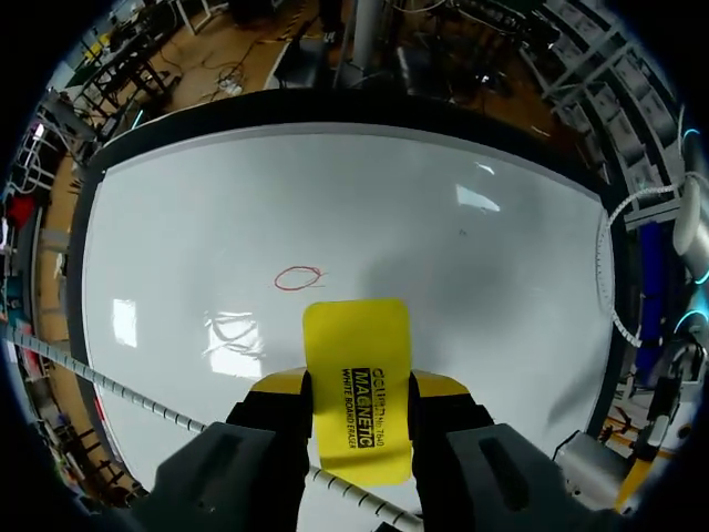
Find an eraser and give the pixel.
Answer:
x=357, y=376
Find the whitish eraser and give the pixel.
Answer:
I can't answer that: there isn't a whitish eraser in the photo.
